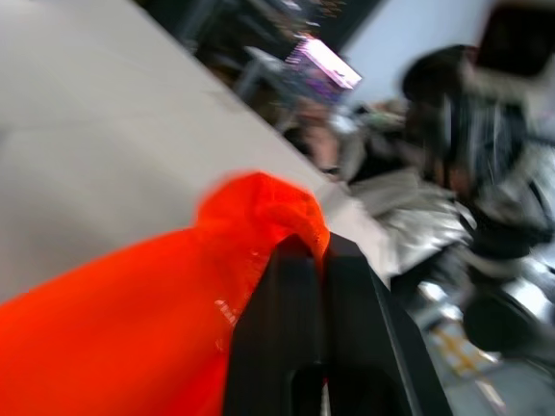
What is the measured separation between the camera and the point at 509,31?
0.181 metres

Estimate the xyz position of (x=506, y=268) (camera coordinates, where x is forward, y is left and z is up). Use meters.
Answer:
(0.316, -0.192, -0.051)

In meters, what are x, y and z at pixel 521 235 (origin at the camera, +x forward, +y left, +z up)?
(0.297, -0.192, -0.022)

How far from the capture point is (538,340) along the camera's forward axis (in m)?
0.305

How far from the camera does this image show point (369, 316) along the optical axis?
6.3cm

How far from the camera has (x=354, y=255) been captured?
0.076 meters

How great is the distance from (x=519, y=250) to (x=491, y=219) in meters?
0.042

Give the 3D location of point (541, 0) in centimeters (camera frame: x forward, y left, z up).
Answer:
(17.1, -11.8, 9.3)

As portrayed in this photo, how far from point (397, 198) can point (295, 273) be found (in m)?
0.885

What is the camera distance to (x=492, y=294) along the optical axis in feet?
1.068

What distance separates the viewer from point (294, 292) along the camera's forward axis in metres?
0.066

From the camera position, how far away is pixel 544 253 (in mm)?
304

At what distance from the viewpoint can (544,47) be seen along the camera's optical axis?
179 mm

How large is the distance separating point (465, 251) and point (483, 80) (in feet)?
0.630

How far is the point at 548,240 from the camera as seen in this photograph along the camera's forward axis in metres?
0.294

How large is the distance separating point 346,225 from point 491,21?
488mm

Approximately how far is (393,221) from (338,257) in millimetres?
851
